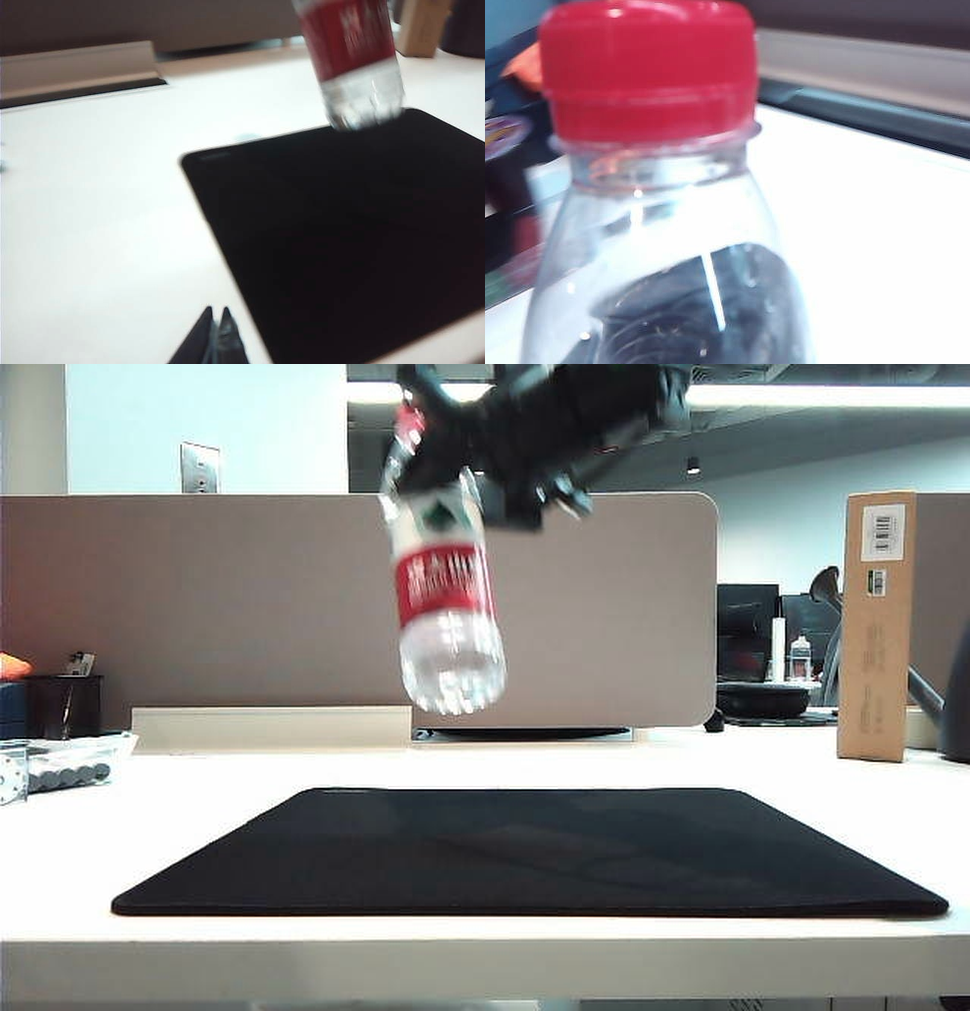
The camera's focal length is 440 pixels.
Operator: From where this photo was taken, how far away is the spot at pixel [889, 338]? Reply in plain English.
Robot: The image puts the spot at pixel [889, 338] at a depth of 31.4 centimeters.
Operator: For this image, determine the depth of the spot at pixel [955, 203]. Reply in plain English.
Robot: The range from the camera to the spot at pixel [955, 203] is 38.4 centimeters.
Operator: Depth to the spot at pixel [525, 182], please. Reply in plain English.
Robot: The image puts the spot at pixel [525, 182] at a depth of 49.3 centimeters.
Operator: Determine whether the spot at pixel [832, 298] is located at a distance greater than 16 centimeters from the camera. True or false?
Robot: true
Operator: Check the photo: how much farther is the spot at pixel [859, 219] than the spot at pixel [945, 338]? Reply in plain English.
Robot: The spot at pixel [859, 219] sits deeper in the scene than the spot at pixel [945, 338], by 10.1 centimeters.
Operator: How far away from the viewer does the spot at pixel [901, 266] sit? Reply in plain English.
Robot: The spot at pixel [901, 266] appears at a camera distance of 35.4 centimeters.
